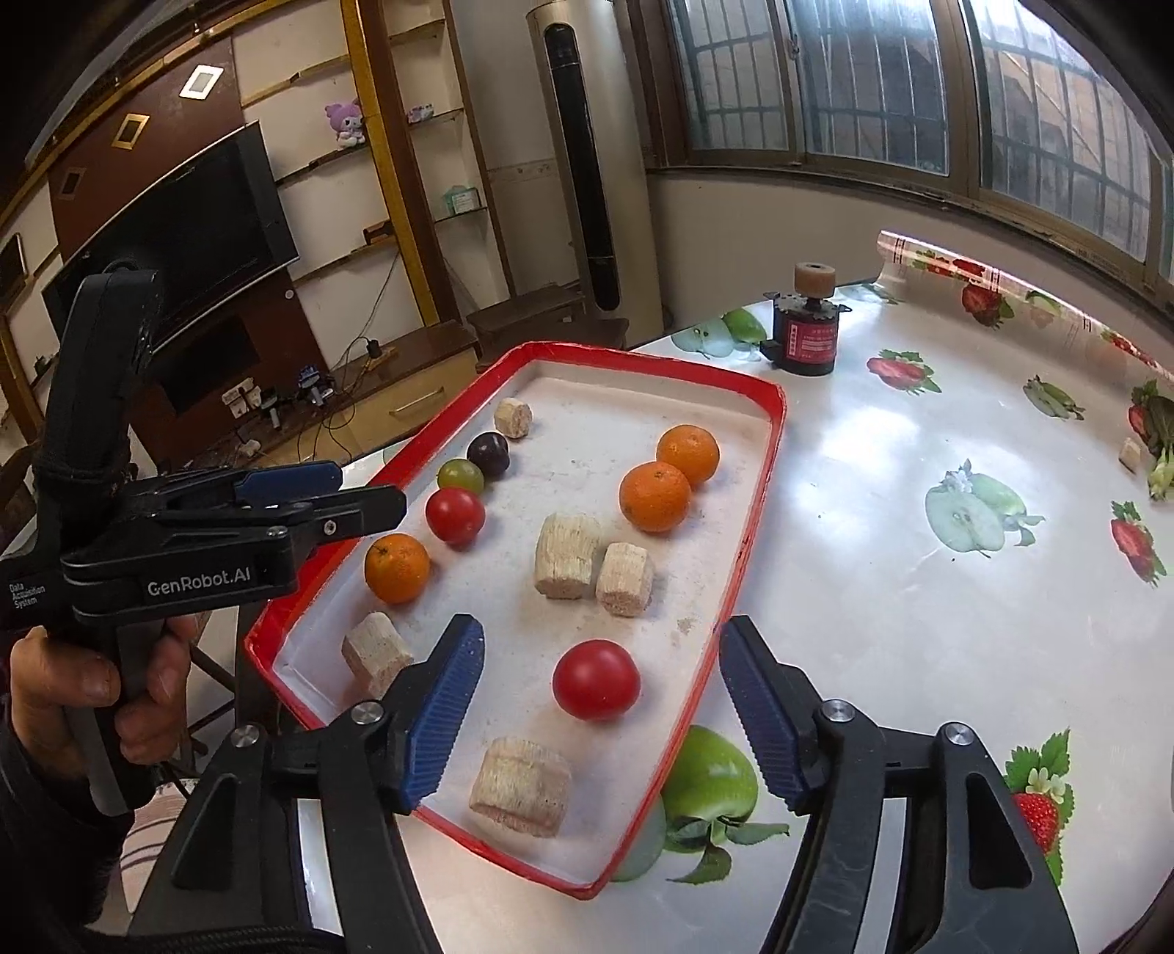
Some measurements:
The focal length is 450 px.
[request] In the robot's view, is the small chunk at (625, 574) wider than 50 mm?
[reply] No
[request] If the small chunk stays put, does the red-rimmed white tray at (601, 405) need a nudge closer to the camera or farther from the camera to meet it?
[reply] Closer
[request] Compared to the cork lid, is the small chunk down or up on screen?
[reply] Down
[request] Is the width of the orange at (654, 492) over 60 mm?
[reply] No
[request] one word, left or right: which side of the small chunk is the cork lid on in the picture?
[reply] Right
[request] Relative to where the small chunk is in the frame, is the red-rimmed white tray at (601, 405) up or down?
[reply] Up
[request] What horizontal direction, left or right, takes the cork lid to the red-rimmed white tray at (601, 405) in this picture?
[reply] Left
[request] From the cork lid at (813, 279) to the orange at (654, 492): what is the 3D move in camera-relative left/right, up/down and forward/back?
[reply] Left: 138 mm / down: 167 mm / back: 69 mm
